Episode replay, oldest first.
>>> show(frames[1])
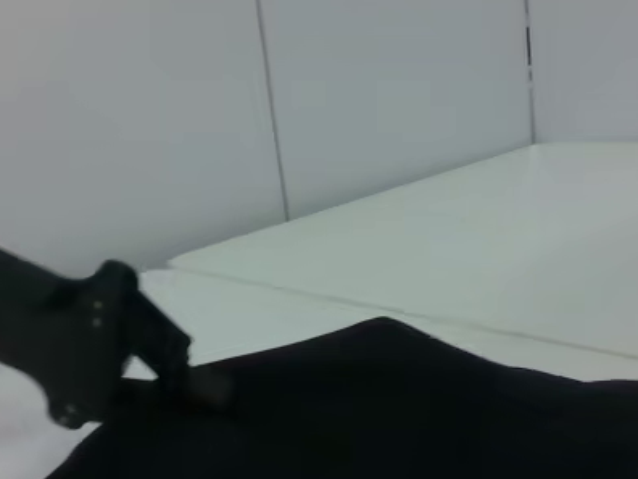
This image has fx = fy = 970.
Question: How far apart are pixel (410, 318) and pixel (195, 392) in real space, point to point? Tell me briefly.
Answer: About 21.2 centimeters.

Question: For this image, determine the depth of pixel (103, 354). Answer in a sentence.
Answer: The camera is 41.5 centimeters from pixel (103, 354).

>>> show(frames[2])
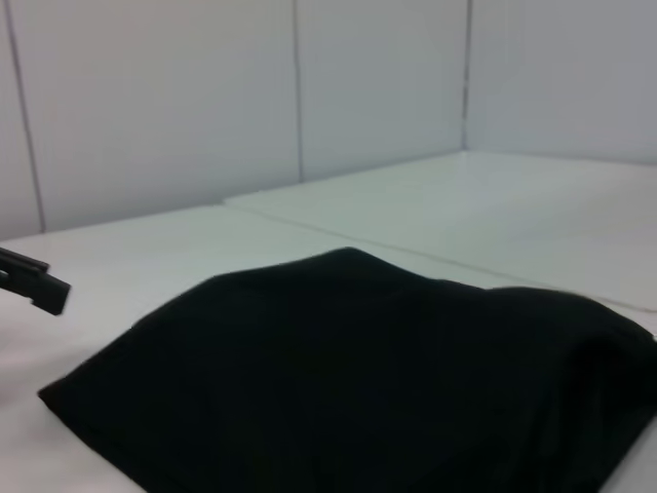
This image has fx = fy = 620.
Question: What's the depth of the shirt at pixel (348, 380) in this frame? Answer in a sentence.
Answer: I'd estimate 35.3 centimeters.

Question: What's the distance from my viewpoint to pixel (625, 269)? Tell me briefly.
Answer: Roughly 53.7 centimeters from the viewpoint.

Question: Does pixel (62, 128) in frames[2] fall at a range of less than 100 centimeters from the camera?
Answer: Yes.

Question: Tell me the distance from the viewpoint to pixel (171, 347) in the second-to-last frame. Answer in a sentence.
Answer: It's roughly 45.2 centimeters from the lens.

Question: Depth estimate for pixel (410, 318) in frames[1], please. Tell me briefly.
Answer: Maybe 63.8 centimeters.

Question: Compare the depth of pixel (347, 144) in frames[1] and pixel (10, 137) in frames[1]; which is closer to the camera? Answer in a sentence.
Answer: It looks like pixel (10, 137) in frames[1] is nearer.

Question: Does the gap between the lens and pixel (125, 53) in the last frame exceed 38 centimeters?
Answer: Yes.

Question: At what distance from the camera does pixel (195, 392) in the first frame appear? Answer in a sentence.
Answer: It's roughly 46.4 centimeters from the lens.

